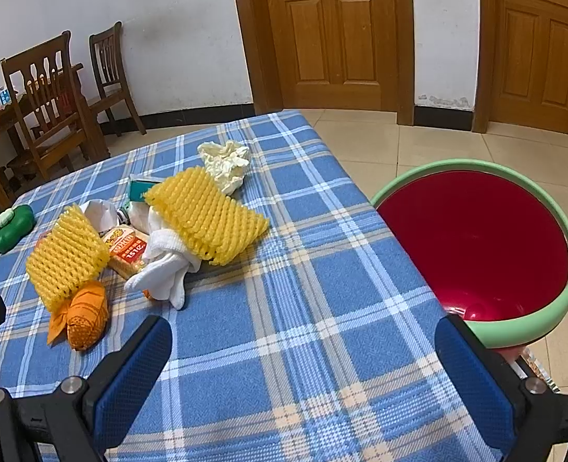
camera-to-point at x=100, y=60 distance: 193.3 cm
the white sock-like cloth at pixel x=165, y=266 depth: 21.1 cm
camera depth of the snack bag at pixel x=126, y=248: 25.5 cm
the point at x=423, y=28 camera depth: 129.4 cm
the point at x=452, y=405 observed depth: 13.6 cm
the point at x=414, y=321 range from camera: 18.3 cm
